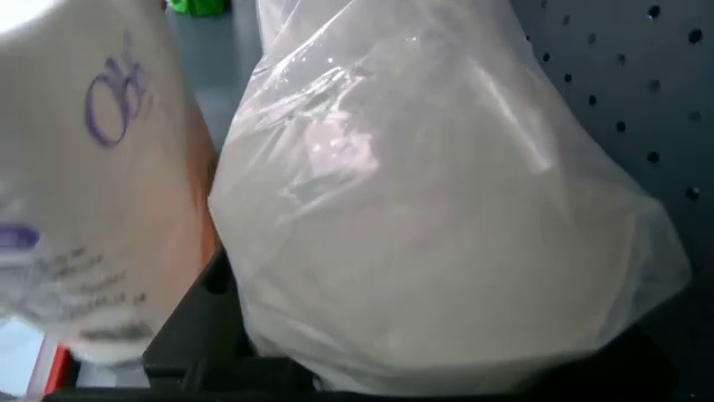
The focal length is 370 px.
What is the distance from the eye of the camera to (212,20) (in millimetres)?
432

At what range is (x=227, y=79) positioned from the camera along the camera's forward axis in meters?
0.357

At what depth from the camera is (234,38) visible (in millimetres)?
408

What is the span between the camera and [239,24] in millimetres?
434

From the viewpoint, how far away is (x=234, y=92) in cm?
34.6

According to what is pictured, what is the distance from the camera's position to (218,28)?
1.379ft

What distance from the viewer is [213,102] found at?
33.2 cm

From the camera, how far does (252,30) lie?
425 millimetres
